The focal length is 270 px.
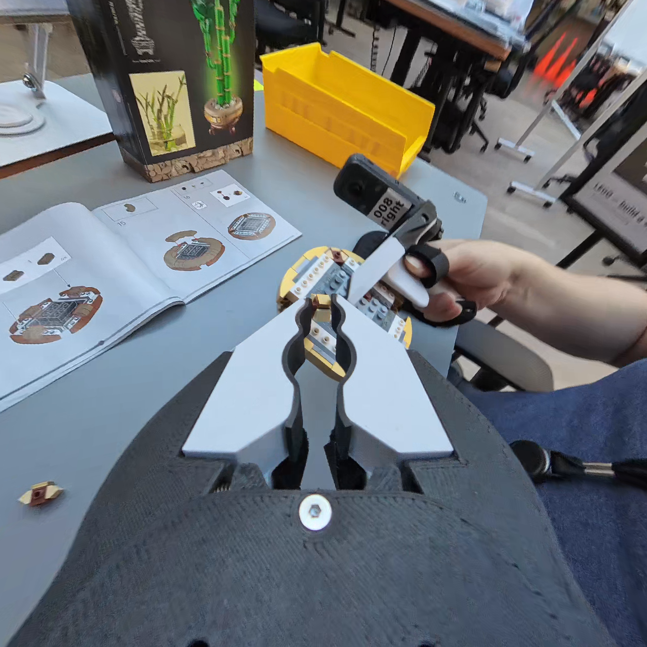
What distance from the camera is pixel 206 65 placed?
33.7 centimetres

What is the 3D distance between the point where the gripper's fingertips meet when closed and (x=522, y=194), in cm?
319.9

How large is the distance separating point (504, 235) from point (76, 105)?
2384 mm

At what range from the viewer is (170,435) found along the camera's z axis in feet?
0.22

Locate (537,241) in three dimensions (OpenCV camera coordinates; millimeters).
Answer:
(1647, -629, 2091)

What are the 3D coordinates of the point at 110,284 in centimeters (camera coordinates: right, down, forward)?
(-21.6, -3.9, 27.5)

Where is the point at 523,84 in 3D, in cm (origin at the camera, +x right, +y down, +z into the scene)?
(330.6, -394.6, 448.0)

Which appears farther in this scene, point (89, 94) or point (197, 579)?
point (89, 94)

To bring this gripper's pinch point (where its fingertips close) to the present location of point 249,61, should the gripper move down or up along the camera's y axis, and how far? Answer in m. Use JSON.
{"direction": "up", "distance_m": 0.348}

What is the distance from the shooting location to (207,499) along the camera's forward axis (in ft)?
0.17

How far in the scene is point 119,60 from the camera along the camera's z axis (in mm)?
276

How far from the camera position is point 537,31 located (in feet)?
3.97

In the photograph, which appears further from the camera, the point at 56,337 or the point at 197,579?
the point at 56,337

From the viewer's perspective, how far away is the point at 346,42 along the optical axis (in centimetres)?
377.7

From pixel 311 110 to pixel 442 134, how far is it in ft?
5.08

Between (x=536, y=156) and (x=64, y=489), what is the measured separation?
4.42 metres

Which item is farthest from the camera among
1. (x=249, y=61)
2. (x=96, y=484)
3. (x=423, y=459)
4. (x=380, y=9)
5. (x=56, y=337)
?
(x=380, y=9)

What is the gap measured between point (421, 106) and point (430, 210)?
49.6 cm

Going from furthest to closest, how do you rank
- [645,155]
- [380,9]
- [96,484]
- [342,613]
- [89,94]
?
[380,9]
[645,155]
[89,94]
[96,484]
[342,613]

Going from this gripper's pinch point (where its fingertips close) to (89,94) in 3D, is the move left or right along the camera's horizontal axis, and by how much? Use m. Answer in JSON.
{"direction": "left", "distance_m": 0.386}

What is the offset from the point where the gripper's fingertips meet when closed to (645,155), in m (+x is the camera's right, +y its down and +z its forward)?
(0.645, -0.322, 0.391)

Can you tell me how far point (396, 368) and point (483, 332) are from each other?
0.47 m

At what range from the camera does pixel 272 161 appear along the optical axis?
0.49 m

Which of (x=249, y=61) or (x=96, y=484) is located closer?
(x=96, y=484)

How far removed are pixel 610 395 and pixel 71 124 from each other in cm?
72.4

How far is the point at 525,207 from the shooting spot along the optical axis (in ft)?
7.77

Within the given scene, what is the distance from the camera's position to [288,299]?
0.559ft
